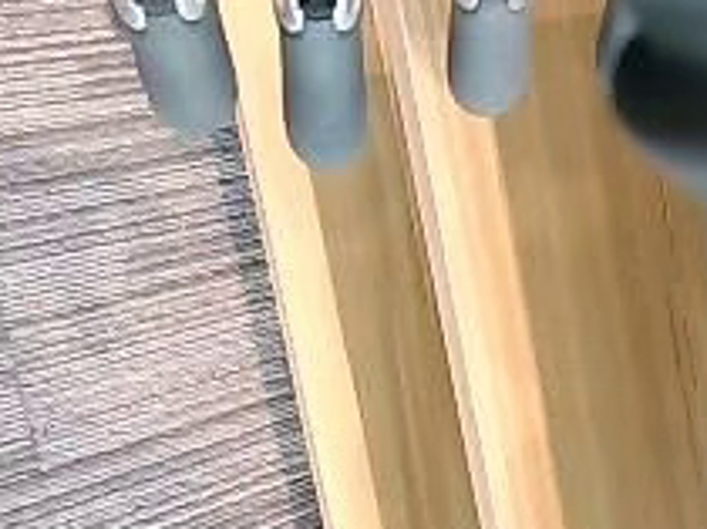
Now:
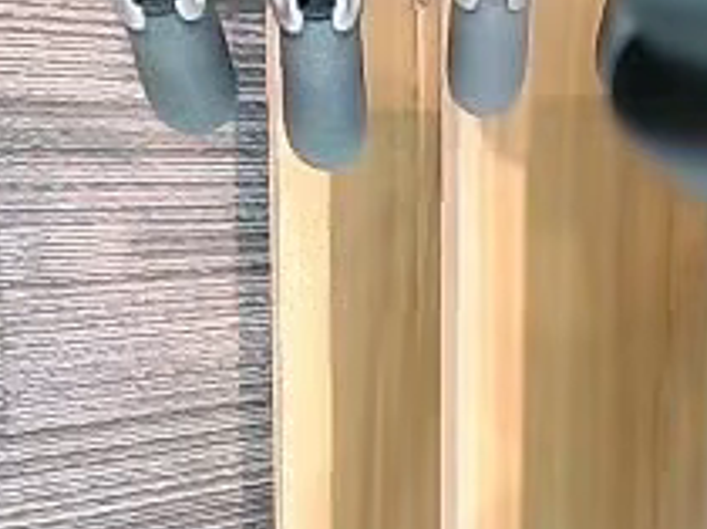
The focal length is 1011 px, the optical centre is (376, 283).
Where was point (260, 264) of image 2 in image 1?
[259, 259]
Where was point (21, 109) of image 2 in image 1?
out of view
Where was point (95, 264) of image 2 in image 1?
[96, 288]
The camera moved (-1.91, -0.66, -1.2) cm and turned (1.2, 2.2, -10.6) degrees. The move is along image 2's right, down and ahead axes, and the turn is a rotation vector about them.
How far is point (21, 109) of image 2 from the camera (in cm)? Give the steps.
In image 1: out of view, so can't triangulate
Estimated depth ≈ 55.9 cm
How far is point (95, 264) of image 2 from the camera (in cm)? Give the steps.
In image 1: (96, 288)
Lens distortion: small
Without the rotation = (96, 288) rotated by (-1.2, -2.2, 10.6) degrees = (56, 253)
Disparity in x = 56 - 95 = -39 px
Pixels from centre = 56 - 376 = -320 px
Depth = (focal length × move right - pixels from centre × move ahead) / disparity = (1011 × (-1.91) - (-320) × (-1.2)) / (-39) = (-1931.01 - 384) / (-39) = -2315.01 / (-39) = 59.4 cm
